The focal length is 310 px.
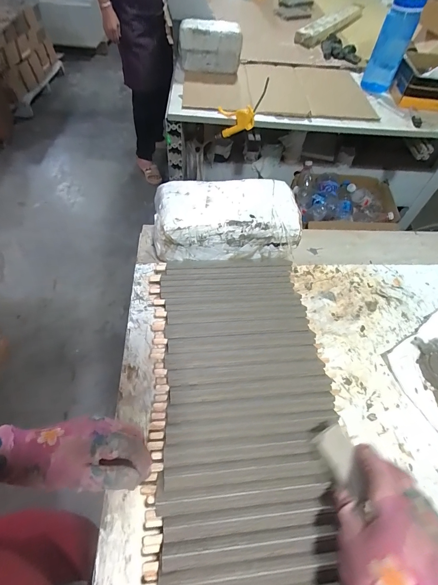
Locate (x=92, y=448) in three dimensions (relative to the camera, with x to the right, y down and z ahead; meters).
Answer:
(-0.125, 0.154, 0.302)

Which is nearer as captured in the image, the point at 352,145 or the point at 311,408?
the point at 311,408

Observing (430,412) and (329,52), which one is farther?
(329,52)

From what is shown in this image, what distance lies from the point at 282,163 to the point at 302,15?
595mm

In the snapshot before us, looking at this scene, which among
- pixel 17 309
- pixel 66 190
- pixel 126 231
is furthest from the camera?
pixel 66 190

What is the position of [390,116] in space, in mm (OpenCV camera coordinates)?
(547, -560, 972)

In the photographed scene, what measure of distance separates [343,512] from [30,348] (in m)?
1.57

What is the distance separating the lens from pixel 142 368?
43.5 cm

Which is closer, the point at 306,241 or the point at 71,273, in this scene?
the point at 306,241

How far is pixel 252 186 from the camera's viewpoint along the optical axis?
52.0 cm

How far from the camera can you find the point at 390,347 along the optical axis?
482 mm

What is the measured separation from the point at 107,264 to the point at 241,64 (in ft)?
4.06

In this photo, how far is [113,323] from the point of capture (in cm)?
151.7

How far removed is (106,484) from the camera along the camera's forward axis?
303 mm

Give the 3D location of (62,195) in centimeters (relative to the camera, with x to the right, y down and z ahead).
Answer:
(-121.8, -75.5, 237.1)

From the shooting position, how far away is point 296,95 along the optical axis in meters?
1.09

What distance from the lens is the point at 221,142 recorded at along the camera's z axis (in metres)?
1.24

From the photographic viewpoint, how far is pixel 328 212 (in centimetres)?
126.5

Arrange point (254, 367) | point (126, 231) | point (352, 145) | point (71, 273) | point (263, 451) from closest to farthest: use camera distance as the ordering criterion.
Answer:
point (263, 451) < point (254, 367) < point (352, 145) < point (71, 273) < point (126, 231)

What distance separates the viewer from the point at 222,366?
1.286 feet

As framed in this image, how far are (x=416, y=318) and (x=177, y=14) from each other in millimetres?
1312

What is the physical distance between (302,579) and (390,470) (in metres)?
0.13

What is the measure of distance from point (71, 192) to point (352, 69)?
208.0 centimetres
